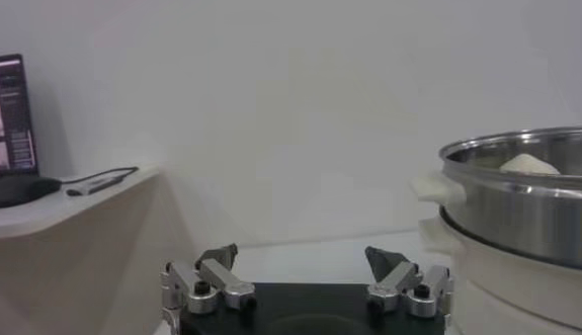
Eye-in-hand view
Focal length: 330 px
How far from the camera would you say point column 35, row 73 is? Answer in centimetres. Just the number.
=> 72.0
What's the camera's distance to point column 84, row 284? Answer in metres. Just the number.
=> 0.803
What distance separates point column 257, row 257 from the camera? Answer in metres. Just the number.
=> 0.678
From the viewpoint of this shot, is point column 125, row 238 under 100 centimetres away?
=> Yes.
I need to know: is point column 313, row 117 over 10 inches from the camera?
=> Yes.
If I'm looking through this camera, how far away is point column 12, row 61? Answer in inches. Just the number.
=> 26.6
